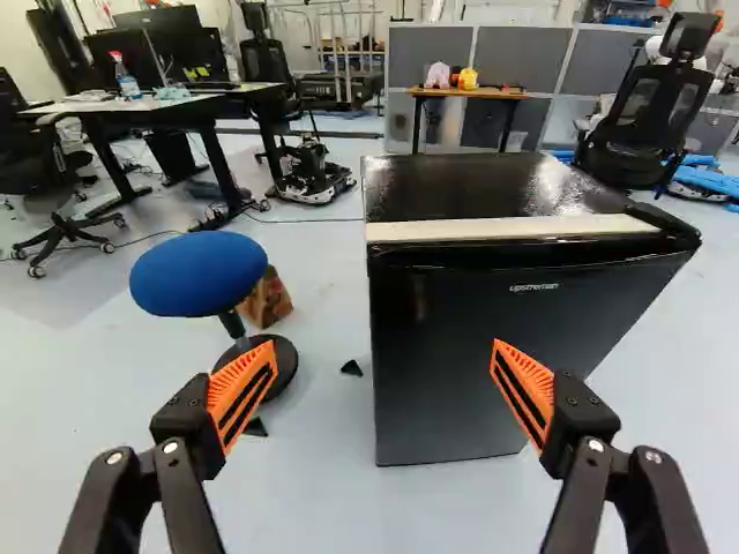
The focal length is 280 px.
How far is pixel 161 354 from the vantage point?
114.9cm

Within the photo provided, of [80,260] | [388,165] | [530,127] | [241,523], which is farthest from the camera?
[530,127]

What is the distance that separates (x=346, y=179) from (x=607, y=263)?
2291 mm

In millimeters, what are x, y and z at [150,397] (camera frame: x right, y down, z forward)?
(-856, 404, 1005)

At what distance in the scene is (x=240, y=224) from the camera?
201.8 centimetres

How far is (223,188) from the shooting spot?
6.294ft

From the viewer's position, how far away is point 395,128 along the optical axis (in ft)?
10.331

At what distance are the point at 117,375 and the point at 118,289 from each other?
0.653 meters

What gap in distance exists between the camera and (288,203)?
89.43 inches

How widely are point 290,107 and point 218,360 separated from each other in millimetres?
2413

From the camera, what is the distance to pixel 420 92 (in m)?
2.249

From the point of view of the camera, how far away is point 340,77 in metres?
4.507

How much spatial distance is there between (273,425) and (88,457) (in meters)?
0.583

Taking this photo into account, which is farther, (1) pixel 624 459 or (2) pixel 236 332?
(2) pixel 236 332

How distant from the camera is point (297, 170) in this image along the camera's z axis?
2.277m

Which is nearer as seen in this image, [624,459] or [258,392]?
[624,459]

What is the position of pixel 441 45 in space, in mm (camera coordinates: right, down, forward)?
(509, -2054, 2290)

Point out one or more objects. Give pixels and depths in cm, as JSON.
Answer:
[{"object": "brown box", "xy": [269, 297], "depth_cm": 117.8}, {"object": "pale strip", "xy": [508, 226], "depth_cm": 38.6}, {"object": "small black wedge", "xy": [350, 367], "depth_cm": 109.6}]
